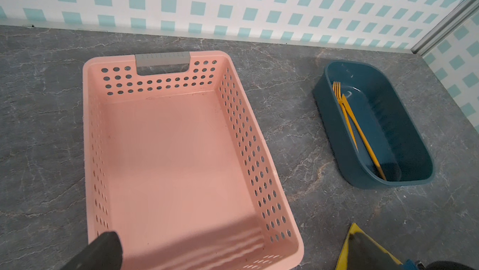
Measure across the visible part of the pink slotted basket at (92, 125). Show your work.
Real span ≈ 21.4 cm
Edge pixels: (86, 202), (275, 168)
Span in the image = sqrt((275 - 86)^2 + (202 - 168)^2) = 192 px
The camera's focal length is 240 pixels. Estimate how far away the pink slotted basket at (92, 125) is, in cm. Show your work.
Depth = focal length * real span / span in the image = 240 * 21.4 / 192 = 26.8 cm
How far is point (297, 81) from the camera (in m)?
0.531
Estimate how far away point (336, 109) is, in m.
0.430
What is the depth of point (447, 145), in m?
0.558
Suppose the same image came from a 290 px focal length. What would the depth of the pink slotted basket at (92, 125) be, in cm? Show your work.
Depth = focal length * real span / span in the image = 290 * 21.4 / 192 = 32.3 cm
